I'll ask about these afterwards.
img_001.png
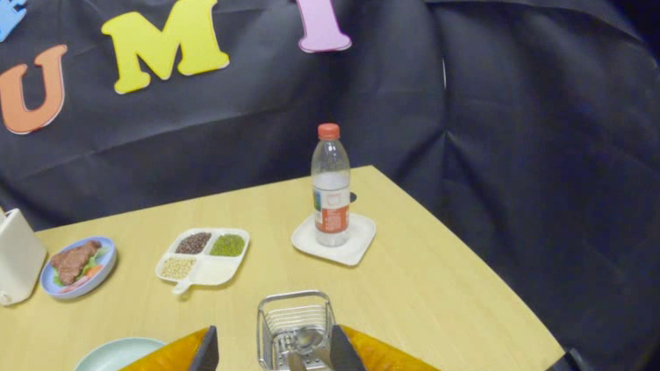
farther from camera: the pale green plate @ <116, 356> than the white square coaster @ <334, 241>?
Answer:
No
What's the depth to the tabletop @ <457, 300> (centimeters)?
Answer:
In camera coordinates, the tabletop @ <457, 300> has a depth of 35.0 cm.
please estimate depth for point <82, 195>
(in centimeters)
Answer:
From the viewpoint of this photo, point <82, 195> is 63.5 cm away.
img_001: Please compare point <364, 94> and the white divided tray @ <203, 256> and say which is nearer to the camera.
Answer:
Between point <364, 94> and the white divided tray @ <203, 256>, the one that comes first in depth is the white divided tray @ <203, 256>.
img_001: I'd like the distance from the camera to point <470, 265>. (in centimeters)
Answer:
The image puts point <470, 265> at a depth of 41.7 cm.
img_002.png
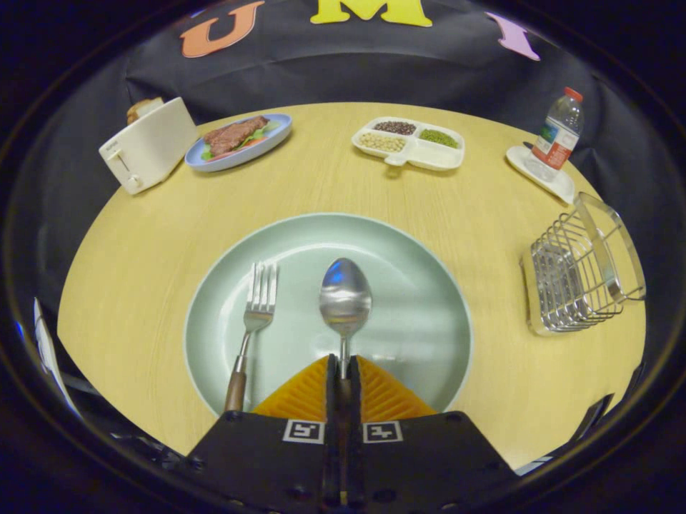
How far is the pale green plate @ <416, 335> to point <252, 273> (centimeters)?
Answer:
Going straight from the pale green plate @ <416, 335> to point <252, 273> covers 13.8 cm.
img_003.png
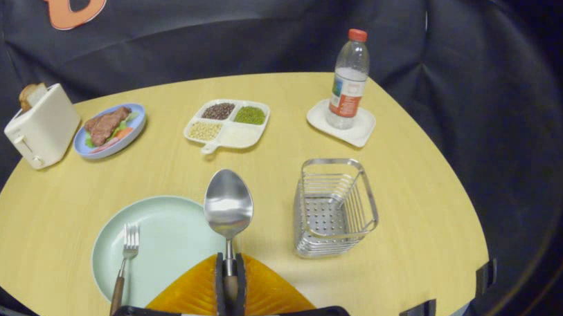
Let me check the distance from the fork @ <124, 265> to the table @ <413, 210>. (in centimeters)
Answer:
The table @ <413, 210> lies at a distance from the fork @ <124, 265> of about 43.6 cm.
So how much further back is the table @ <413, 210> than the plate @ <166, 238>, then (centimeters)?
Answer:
The table @ <413, 210> is more remote from the camera than the plate @ <166, 238> by 6.5 cm.
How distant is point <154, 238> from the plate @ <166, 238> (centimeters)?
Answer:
The distance separating the plate @ <166, 238> and point <154, 238> is roughly 1.8 cm.
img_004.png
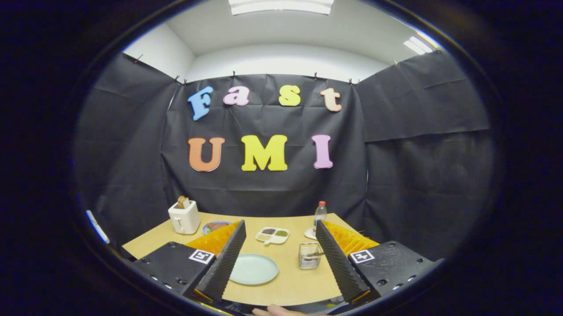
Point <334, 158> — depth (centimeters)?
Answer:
Relative to the camera, point <334, 158> sits at a depth of 111.4 cm.
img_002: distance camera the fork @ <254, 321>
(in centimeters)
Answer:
Along the camera's viewing axis, the fork @ <254, 321> is 15.7 cm out.
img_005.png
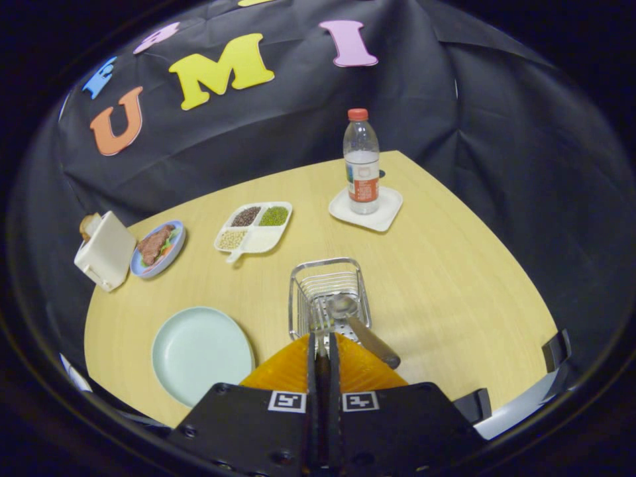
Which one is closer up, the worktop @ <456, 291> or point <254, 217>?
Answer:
Looking at the worktop @ <456, 291> and point <254, 217>, the camera sits closer to the worktop @ <456, 291>.
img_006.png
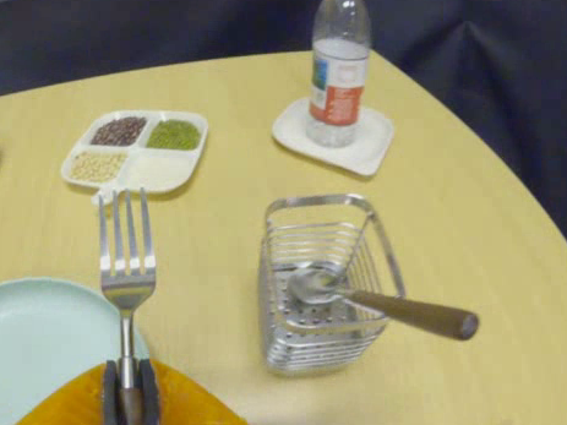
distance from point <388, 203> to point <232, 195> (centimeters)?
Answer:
The estimated distance from point <232, 195> to point <388, 203> is 16.7 cm.
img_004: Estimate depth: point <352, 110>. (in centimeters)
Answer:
The depth of point <352, 110> is 115.3 cm.
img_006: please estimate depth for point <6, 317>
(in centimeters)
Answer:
The estimated depth of point <6, 317> from the camera is 24.9 cm.
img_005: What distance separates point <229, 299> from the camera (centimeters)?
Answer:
The distance between the lens and point <229, 299> is 31.8 cm.
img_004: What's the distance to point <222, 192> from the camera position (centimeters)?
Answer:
Point <222, 192> is at a depth of 97.8 cm.
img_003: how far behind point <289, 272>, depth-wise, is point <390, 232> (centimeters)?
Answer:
Taking point <289, 272> as the reference, point <390, 232> is farther away by 4.6 cm.
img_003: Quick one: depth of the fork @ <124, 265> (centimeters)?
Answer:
The camera depth at the fork @ <124, 265> is 19.7 cm.
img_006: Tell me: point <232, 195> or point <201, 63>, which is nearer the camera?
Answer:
Of point <232, 195> and point <201, 63>, nearest the camera position is point <232, 195>.
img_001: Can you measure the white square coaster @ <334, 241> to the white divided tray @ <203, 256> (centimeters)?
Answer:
The actual distance between the white square coaster @ <334, 241> and the white divided tray @ <203, 256> is close to 23.0 cm.
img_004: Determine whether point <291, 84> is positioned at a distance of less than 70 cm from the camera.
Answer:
No
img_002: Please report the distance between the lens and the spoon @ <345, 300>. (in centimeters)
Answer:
The distance between the lens and the spoon @ <345, 300> is 15.4 cm.
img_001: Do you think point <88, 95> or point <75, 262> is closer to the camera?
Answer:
Between point <88, 95> and point <75, 262>, the lens is nearest to point <75, 262>.
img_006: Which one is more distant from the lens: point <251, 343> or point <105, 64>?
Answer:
Comparing point <105, 64> and point <251, 343>, the more distant object is point <105, 64>.
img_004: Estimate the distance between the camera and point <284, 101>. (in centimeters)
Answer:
In camera coordinates, point <284, 101> has a depth of 111.0 cm.
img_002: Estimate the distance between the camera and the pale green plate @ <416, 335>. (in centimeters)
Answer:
The range from the camera to the pale green plate @ <416, 335> is 14.8 cm.
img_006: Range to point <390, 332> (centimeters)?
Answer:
In camera coordinates, point <390, 332> has a depth of 29.4 cm.
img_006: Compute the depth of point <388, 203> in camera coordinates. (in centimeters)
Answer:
The estimated depth of point <388, 203> from the camera is 40.9 cm.
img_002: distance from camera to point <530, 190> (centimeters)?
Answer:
The distance from the camera to point <530, 190> comes out to 25.5 cm.
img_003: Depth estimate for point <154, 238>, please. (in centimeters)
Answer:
The camera sees point <154, 238> at a depth of 24.6 cm.
